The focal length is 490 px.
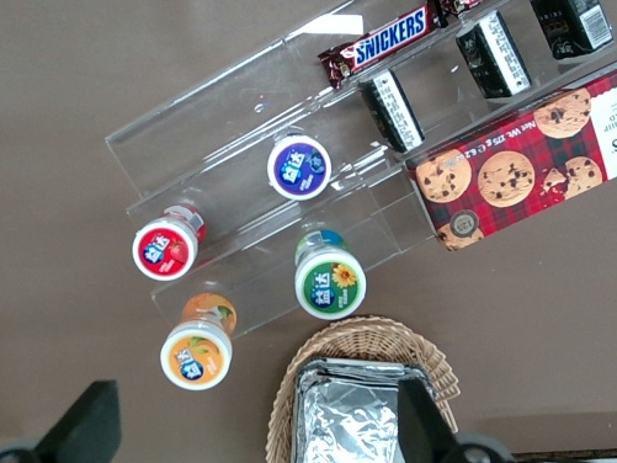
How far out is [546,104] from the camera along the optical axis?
38.9 centimetres

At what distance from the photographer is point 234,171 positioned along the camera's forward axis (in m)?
0.575

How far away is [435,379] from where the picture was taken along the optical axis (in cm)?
61.7

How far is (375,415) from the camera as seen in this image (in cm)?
58.4

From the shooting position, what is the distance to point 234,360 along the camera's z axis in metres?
0.637

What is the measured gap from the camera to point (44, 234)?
587 mm

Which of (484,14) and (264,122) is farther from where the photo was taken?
(264,122)

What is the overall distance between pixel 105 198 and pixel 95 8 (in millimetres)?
214

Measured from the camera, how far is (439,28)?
418mm

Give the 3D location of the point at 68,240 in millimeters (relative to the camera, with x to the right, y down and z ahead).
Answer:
(-292, 11, 589)

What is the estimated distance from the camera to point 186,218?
46.2 cm

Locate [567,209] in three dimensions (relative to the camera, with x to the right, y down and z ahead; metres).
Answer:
(0.314, -0.027, 0.606)

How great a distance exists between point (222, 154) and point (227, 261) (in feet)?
0.415

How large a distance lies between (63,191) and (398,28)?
0.420 m

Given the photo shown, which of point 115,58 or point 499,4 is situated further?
point 115,58

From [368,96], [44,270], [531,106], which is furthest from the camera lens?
[44,270]

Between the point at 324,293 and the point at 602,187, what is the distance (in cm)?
42.2

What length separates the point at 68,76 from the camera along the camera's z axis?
545 millimetres

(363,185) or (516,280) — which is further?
(516,280)

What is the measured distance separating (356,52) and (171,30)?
234 millimetres

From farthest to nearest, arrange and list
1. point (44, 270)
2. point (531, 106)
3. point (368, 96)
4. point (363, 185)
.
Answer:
point (44, 270) → point (363, 185) → point (368, 96) → point (531, 106)

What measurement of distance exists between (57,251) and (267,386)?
1.032 ft

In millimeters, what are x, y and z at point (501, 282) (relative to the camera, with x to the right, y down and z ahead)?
(243, 64, 626)
